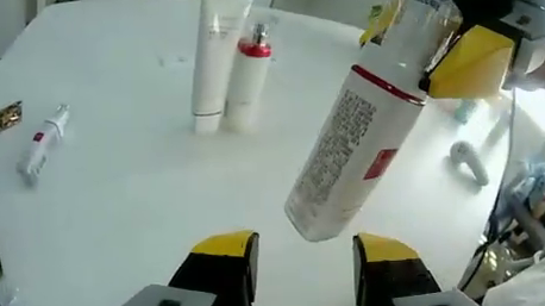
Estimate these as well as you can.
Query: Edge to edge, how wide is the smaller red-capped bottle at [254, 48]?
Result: Around 1.7 in
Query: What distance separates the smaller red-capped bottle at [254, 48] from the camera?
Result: Around 11.4 in
